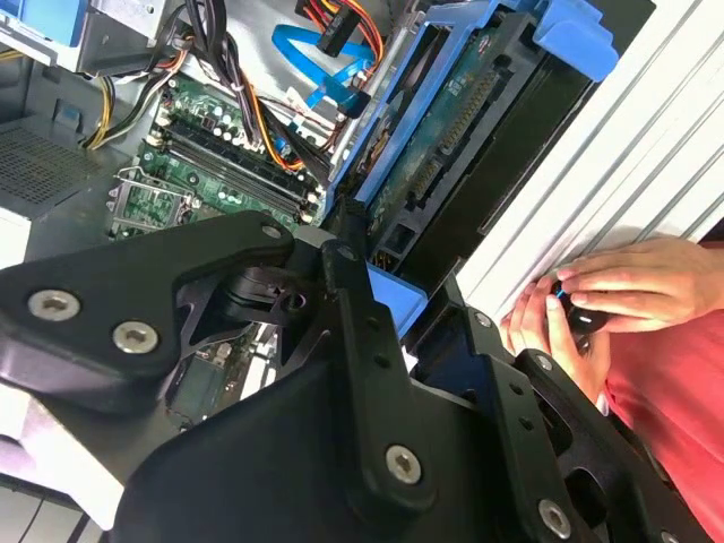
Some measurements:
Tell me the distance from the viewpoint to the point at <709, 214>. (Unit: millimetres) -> I'd estimate 457 mm.
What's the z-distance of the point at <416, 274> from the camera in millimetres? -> Somewhere near 131 mm.
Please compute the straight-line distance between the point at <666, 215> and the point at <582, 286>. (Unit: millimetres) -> About 120 mm, straight-line.
